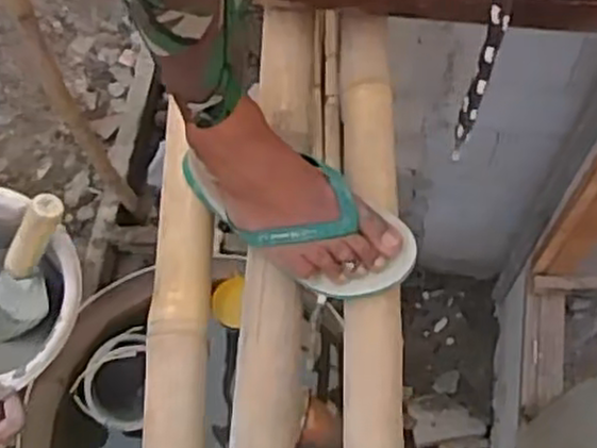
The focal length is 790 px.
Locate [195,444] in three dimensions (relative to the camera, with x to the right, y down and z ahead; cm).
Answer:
(-10.0, 21.4, 77.1)

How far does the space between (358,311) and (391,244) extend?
0.264ft

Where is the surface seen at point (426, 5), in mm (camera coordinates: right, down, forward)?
(145, -247, 889)

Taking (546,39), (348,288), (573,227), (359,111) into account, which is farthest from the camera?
(573,227)

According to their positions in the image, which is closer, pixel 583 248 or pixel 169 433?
pixel 169 433

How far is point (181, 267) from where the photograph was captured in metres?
0.83

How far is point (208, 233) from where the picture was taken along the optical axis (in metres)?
0.87

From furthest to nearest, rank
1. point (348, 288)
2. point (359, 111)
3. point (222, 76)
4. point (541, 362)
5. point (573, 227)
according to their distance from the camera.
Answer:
point (541, 362), point (573, 227), point (359, 111), point (348, 288), point (222, 76)

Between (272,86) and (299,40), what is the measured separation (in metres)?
0.06

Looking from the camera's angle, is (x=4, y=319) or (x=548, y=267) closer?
(x=4, y=319)

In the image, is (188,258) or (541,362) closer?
(188,258)

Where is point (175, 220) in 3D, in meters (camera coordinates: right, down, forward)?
(-0.133, -0.003, 0.859)

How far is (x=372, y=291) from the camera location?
80.9 cm

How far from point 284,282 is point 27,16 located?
5.016 ft

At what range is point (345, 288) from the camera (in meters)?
0.81

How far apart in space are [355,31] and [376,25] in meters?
0.03

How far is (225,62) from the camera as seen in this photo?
729mm

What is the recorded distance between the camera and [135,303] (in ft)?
9.31

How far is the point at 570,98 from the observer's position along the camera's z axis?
5.550ft

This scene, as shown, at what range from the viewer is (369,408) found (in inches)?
30.67

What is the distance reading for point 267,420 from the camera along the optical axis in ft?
2.55

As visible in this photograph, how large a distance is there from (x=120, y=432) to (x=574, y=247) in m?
1.57

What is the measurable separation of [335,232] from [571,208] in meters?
1.21
